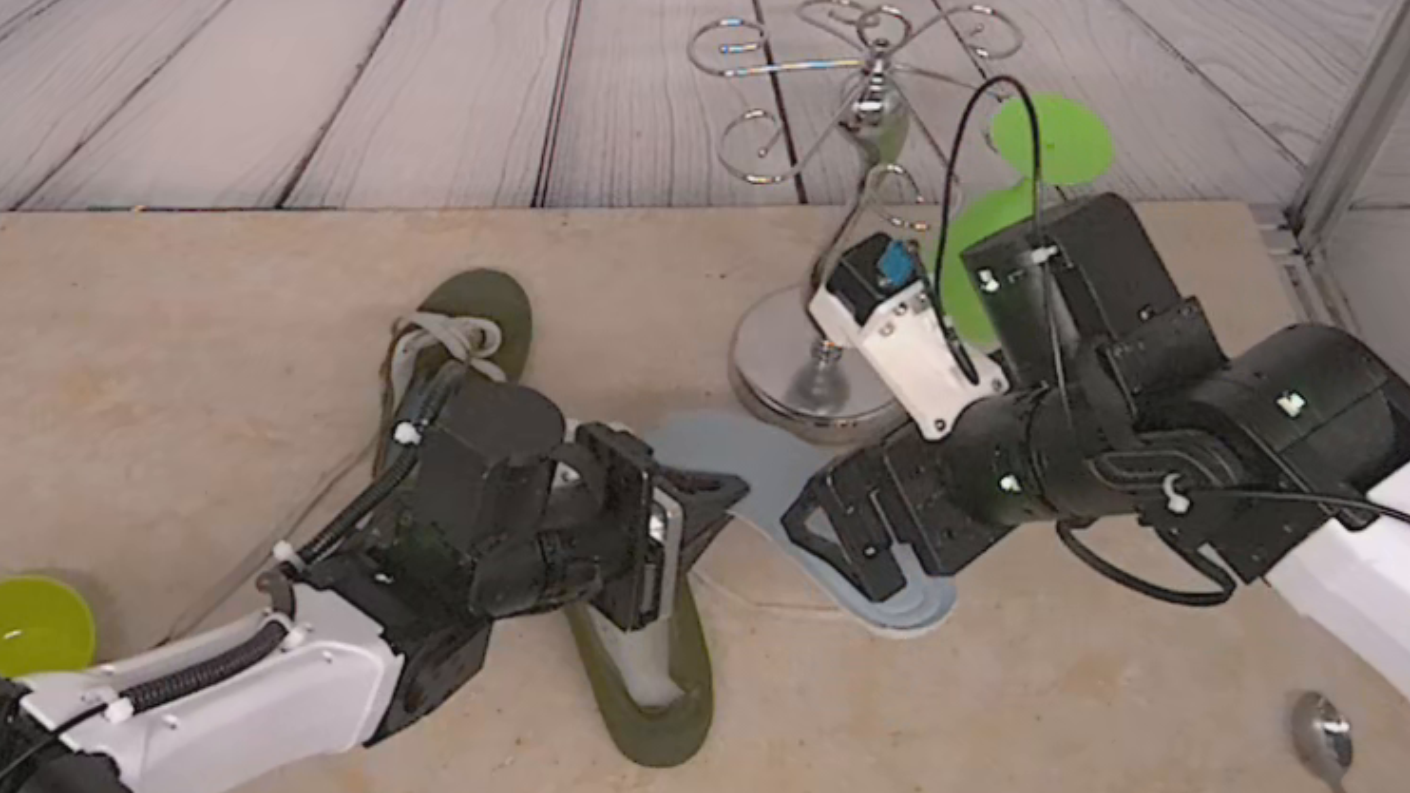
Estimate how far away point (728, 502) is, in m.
0.804
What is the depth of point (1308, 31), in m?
1.135
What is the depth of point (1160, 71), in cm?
116.1
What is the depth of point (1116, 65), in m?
1.158
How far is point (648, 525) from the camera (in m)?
0.756
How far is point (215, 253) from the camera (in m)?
1.229
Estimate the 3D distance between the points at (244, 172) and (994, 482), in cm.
80.9
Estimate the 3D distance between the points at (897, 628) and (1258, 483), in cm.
26.7
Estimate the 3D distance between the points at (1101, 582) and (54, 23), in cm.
87.6
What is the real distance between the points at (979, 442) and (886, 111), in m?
0.352
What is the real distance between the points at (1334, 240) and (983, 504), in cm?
81.9
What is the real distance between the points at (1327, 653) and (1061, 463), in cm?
12.0
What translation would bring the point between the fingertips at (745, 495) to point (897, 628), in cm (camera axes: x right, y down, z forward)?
6.1, 5.3, -11.7
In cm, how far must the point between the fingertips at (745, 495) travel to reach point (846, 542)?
19.3
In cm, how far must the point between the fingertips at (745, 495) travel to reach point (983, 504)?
22.3
